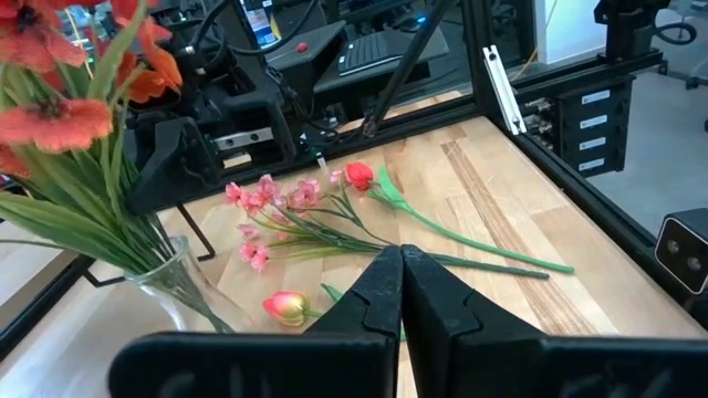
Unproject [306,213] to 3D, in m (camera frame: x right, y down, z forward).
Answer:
(-0.069, 0.016, 0.494)

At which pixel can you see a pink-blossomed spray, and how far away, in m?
(266, 190), 0.475 m

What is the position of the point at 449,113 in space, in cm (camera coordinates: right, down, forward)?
(16.7, -16.1, 64.3)

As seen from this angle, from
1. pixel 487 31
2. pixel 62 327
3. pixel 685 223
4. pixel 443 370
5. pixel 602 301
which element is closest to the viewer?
pixel 443 370

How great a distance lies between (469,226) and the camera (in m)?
0.398

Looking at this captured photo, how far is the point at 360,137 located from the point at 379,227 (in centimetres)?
25.6

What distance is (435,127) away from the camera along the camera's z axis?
0.642m

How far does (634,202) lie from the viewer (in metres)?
1.501

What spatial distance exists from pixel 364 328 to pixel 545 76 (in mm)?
707

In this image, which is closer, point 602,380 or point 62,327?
point 602,380

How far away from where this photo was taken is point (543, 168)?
45.2cm

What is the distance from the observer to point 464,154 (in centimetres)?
53.9

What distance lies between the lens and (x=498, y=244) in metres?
0.362

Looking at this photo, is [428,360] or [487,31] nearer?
[428,360]

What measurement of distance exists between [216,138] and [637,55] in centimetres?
67.4

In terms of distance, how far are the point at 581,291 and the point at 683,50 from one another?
319.0cm

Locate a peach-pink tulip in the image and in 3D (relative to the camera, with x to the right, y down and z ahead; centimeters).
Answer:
[287, 306], at (-6.6, 9.9, 33.8)

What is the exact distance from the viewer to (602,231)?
1.110 ft

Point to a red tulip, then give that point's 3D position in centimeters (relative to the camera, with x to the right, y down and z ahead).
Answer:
(358, 175), at (0.3, -4.0, 52.4)

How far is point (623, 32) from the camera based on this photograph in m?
0.571
